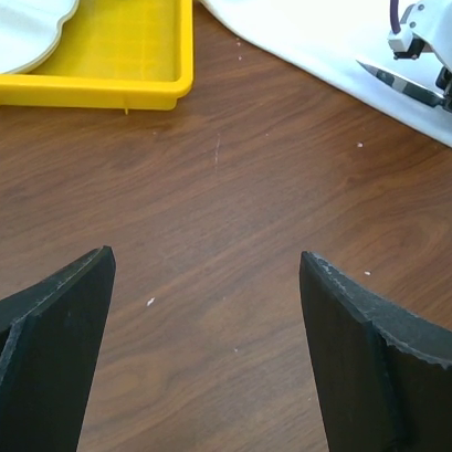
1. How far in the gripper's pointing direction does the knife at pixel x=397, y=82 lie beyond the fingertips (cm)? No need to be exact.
34
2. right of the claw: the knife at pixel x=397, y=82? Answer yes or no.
Yes.
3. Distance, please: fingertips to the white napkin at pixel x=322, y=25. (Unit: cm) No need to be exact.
45
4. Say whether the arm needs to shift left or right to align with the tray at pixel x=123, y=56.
left
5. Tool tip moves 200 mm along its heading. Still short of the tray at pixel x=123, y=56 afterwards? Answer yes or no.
Yes.
